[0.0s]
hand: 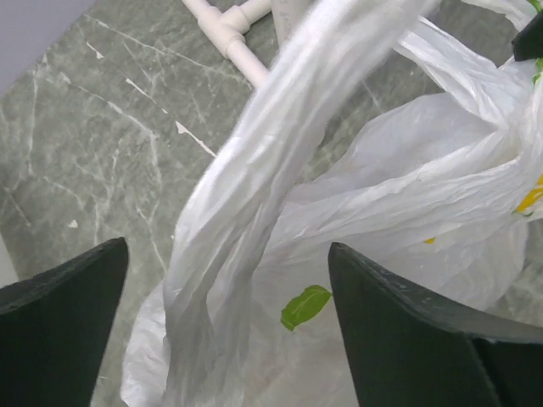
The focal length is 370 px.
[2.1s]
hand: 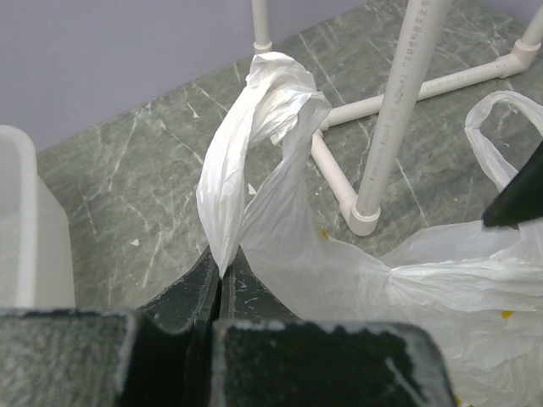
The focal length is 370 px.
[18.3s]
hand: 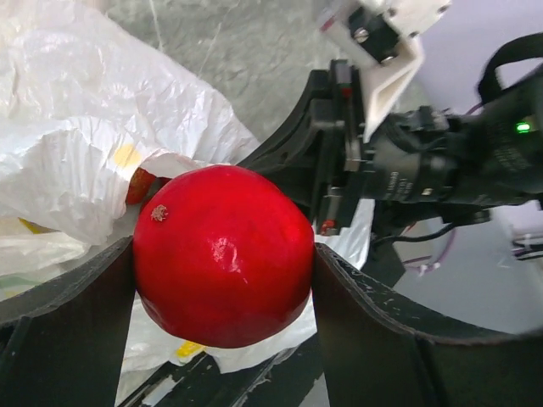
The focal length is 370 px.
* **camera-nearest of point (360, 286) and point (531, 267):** Point (360, 286)
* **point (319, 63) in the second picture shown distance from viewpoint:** 67.9 centimeters
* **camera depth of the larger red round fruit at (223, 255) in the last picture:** 11.8 centimeters
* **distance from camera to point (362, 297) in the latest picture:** 9.2 centimeters
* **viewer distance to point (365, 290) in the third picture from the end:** 10.9 centimeters
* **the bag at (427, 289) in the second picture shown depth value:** 21.3 centimeters
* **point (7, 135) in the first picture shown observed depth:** 49.4 centimeters
